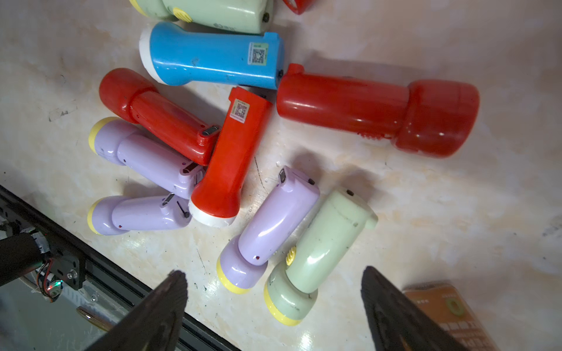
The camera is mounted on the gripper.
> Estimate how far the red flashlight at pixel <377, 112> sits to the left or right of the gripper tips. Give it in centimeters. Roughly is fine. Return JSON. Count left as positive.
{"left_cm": -7}
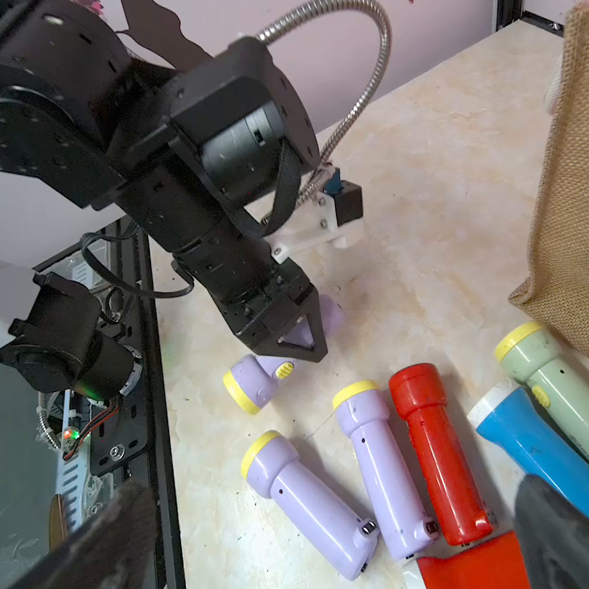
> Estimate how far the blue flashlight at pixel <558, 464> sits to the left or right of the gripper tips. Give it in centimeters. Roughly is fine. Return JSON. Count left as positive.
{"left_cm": -15}
